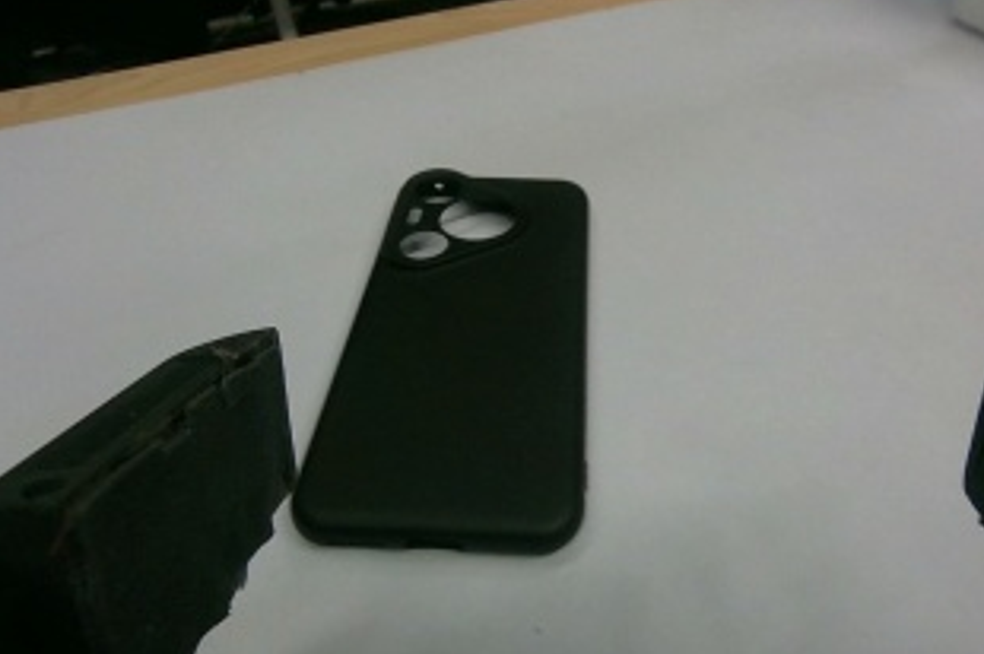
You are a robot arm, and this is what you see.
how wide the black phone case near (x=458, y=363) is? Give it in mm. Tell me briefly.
75 mm, roughly.
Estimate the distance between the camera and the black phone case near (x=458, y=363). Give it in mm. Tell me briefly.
It's roughly 213 mm from the lens.
